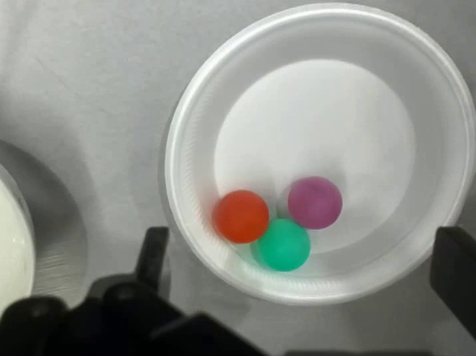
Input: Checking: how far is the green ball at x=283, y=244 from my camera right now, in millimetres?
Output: 346 mm
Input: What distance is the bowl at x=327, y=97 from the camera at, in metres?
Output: 0.355 m
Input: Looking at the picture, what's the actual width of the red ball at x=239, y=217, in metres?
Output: 0.041 m
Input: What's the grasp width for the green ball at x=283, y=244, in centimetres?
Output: 3.5 cm
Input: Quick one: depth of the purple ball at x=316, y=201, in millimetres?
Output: 343 mm
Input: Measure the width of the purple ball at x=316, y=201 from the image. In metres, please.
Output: 0.038 m
